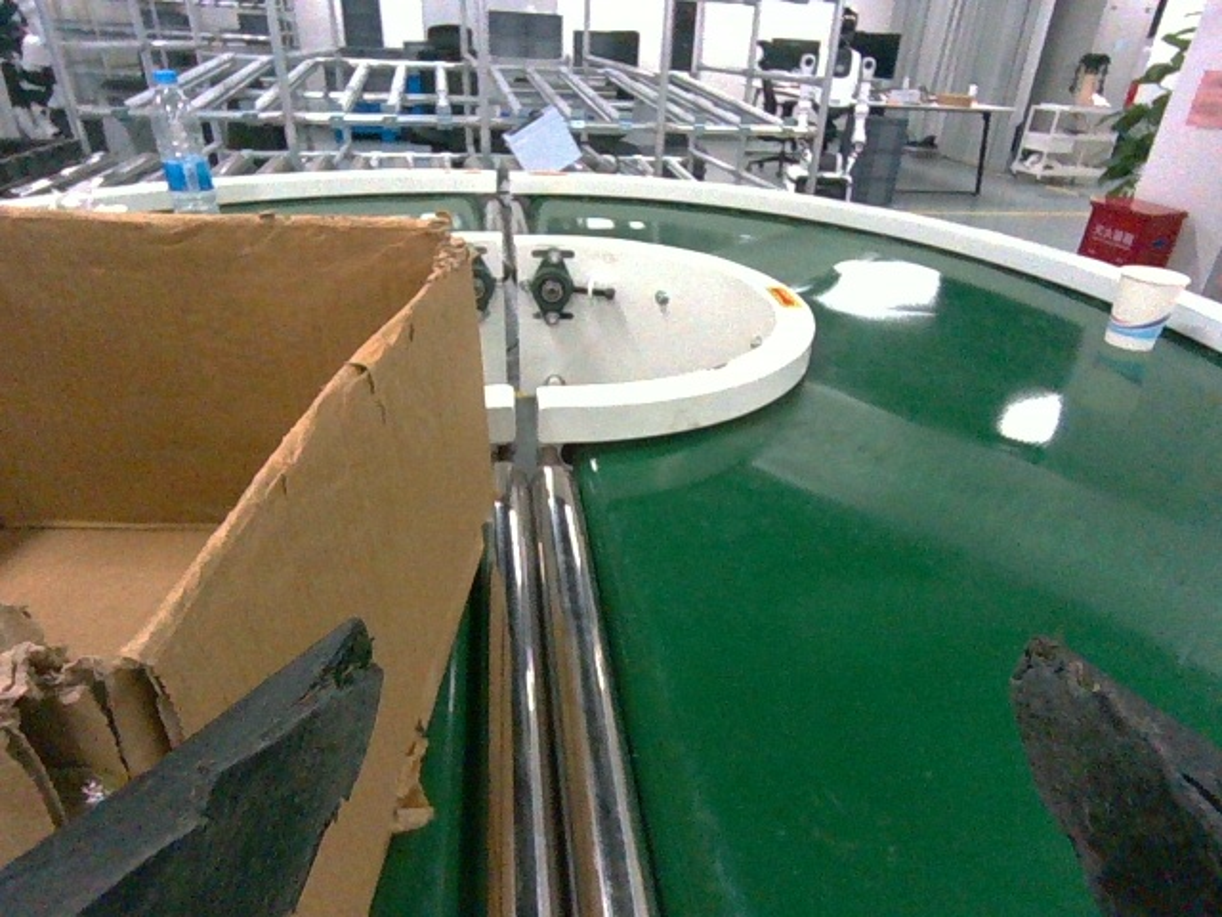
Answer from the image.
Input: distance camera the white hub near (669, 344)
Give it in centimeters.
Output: 106.0cm.
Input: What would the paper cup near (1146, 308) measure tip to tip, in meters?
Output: 0.099m.
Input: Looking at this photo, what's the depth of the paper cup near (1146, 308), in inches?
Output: 34.9in.
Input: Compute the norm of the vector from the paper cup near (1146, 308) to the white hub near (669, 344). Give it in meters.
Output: 0.576m.
